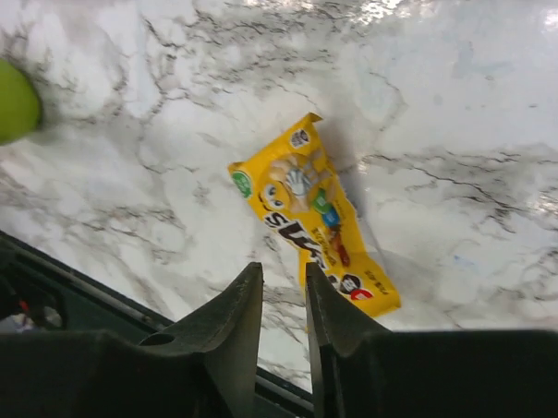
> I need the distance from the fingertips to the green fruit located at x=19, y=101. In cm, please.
Approximately 26.9cm
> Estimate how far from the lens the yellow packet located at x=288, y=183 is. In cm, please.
Approximately 18.1cm
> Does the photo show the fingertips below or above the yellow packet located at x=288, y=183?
Below
